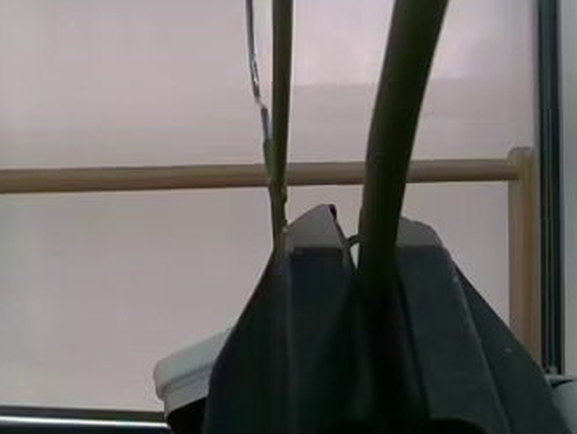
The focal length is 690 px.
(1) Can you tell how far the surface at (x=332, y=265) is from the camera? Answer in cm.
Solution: 7.4 cm.
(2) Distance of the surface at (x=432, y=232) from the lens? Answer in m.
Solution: 0.080 m.
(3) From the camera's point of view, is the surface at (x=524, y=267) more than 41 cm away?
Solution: Yes.
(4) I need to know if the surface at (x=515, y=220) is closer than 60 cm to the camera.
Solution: No.
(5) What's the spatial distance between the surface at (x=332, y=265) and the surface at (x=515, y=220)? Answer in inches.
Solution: 29.9 in.
